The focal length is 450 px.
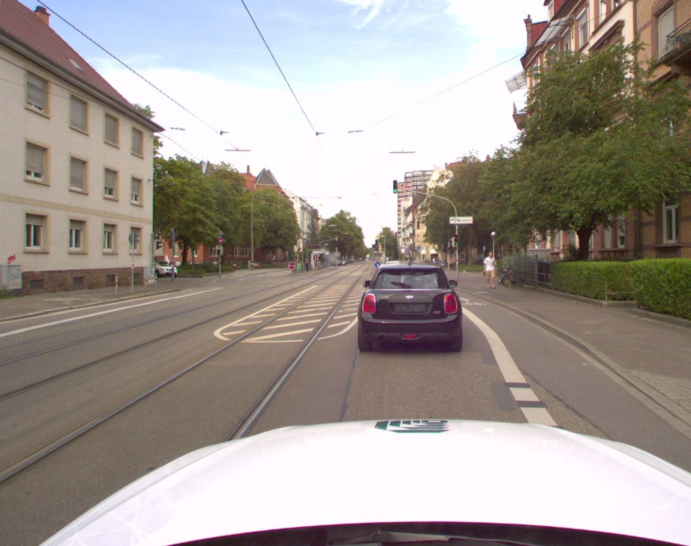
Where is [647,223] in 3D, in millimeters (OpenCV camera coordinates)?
(12692, -2018, 17007)

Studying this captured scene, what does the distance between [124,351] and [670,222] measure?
18.9 m

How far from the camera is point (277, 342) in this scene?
28.9ft

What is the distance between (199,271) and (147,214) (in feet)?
72.1

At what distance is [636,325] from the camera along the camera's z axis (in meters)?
8.34

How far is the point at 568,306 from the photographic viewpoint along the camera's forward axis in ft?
39.8

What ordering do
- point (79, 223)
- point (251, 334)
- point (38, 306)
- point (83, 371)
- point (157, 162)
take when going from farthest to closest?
point (157, 162), point (79, 223), point (38, 306), point (251, 334), point (83, 371)

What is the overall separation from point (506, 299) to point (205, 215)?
4168cm

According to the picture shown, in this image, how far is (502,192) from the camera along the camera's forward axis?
50.1ft

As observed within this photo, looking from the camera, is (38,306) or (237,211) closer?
(38,306)

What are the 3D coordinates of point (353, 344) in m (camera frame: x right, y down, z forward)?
(0.20, 1.24, 8.04)

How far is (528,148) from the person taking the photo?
13.1 meters

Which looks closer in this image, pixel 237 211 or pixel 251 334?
pixel 251 334

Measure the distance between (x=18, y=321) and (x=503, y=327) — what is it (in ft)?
42.8

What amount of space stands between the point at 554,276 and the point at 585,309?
436 centimetres

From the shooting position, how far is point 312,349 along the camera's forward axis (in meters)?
7.93

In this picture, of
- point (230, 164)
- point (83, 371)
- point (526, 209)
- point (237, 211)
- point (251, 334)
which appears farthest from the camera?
point (230, 164)

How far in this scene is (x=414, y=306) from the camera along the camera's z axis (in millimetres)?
6772

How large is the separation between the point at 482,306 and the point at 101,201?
2172 centimetres

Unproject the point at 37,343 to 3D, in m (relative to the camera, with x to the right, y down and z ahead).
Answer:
(-5.88, 1.32, 9.72)

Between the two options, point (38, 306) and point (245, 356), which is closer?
point (245, 356)

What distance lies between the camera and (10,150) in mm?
19851

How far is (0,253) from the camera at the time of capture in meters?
19.5
